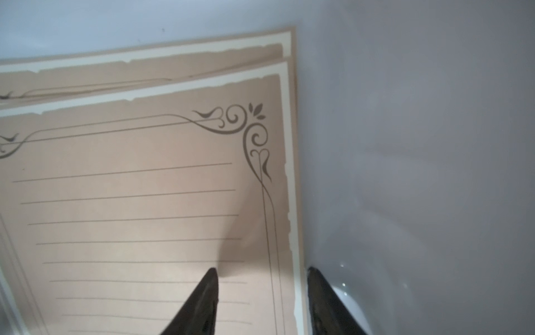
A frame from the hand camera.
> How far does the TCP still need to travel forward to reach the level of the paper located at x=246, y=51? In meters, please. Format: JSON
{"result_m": 0.023}
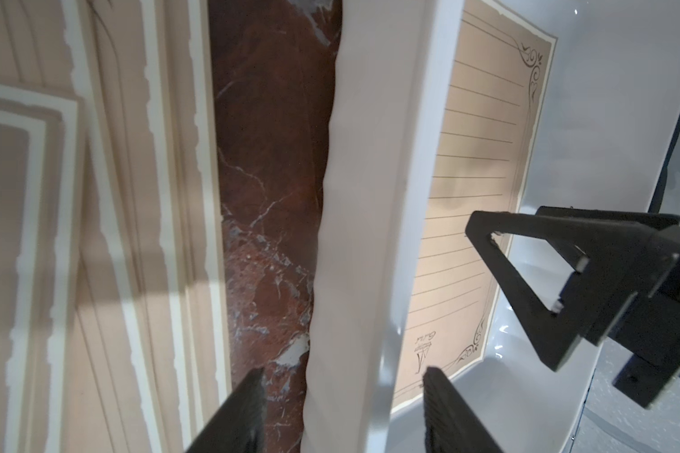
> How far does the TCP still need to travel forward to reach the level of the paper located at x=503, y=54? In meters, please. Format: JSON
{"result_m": 0.147}
